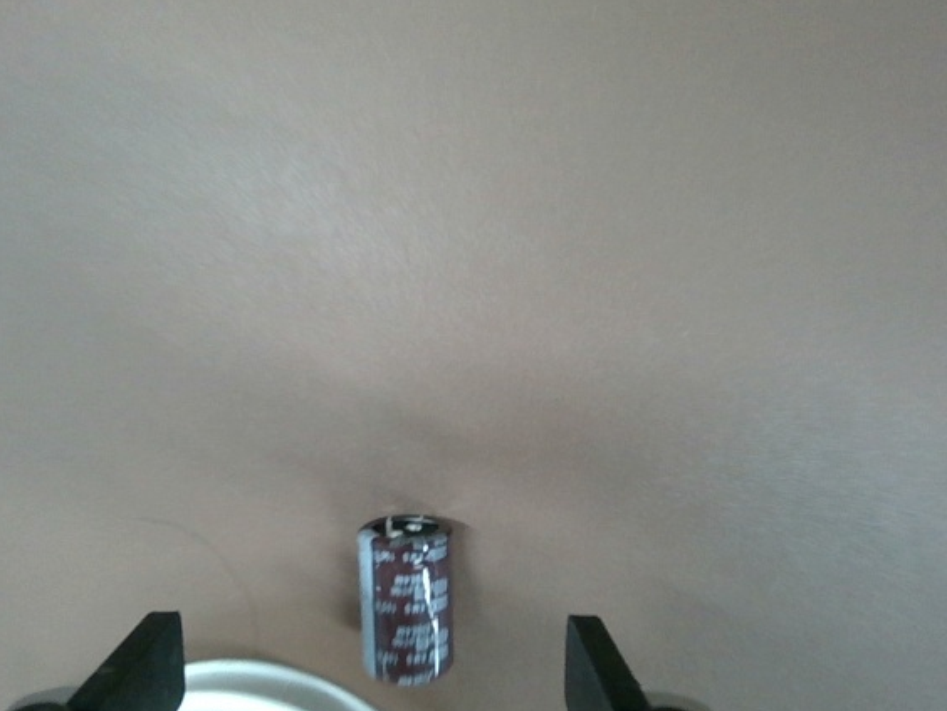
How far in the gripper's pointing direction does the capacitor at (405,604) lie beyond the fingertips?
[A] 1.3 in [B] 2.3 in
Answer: [A]
